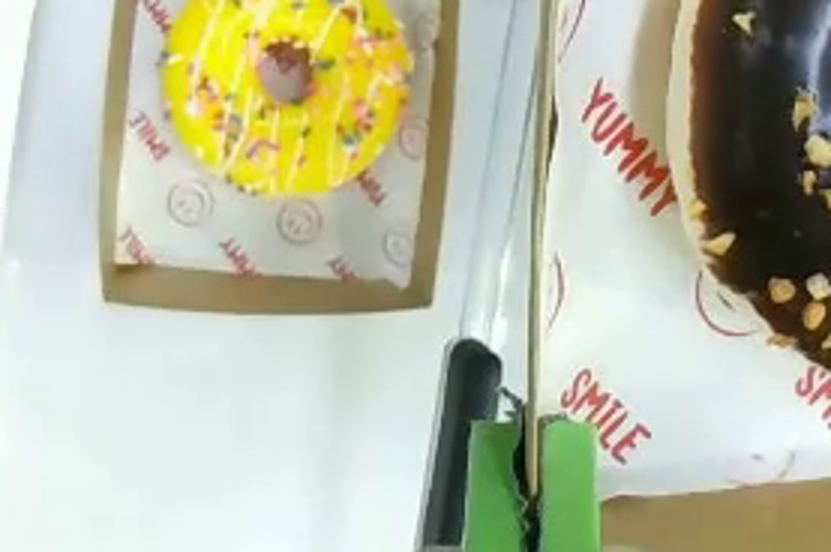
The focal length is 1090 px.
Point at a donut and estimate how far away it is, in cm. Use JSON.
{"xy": [289, 61], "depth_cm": 39.6}
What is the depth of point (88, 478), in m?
0.405
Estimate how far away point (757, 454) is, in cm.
18.9
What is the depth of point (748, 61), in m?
0.143
